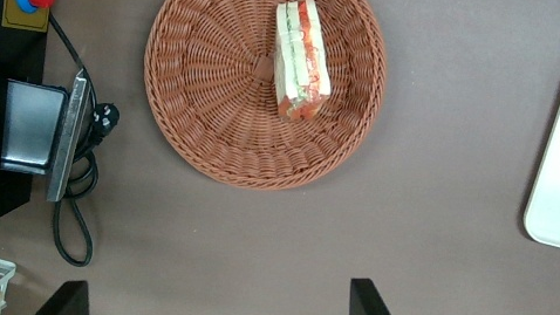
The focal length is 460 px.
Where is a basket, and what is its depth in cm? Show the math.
Pixel: (198, 69)
Edge pixels: (144, 69), (386, 69)
Apparent size = 386 - 144 = 242 px
True size ~ 29.1 cm
Depth = focal length * true size / apparent size = 460 * 29.1 / 242 = 55.3 cm
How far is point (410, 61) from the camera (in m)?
0.60
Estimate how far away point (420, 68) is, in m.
0.60
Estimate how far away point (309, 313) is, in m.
0.63
